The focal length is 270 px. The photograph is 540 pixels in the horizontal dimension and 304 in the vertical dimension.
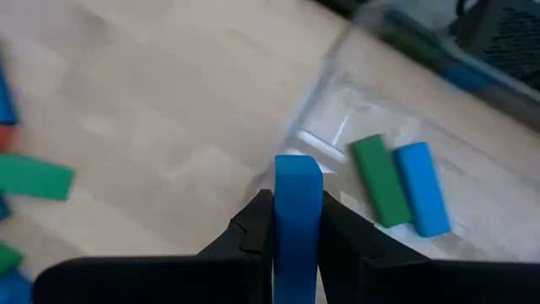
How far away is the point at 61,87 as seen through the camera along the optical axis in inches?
9.59

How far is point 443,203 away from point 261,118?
16.5 cm

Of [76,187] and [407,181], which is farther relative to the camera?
[76,187]

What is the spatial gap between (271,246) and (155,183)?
204mm

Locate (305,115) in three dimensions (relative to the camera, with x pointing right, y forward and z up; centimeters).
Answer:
(2.9, 24.0, 3.3)

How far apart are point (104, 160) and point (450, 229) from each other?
0.979 ft

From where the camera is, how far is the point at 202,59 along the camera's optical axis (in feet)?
0.796

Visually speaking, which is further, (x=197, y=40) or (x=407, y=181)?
(x=197, y=40)

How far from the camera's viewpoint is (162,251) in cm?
23.8

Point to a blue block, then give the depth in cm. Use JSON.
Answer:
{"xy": [297, 181], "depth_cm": 8.5}

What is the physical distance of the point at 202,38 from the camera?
9.57 inches

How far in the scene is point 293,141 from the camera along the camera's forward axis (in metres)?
0.239

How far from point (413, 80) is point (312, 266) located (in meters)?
0.214

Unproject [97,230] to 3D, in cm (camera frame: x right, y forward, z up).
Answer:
(-15.5, 23.9, -6.8)

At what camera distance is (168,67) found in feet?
0.797

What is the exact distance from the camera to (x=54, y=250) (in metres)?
0.239

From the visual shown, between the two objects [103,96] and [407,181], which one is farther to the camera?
[103,96]

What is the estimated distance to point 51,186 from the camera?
23.4 cm
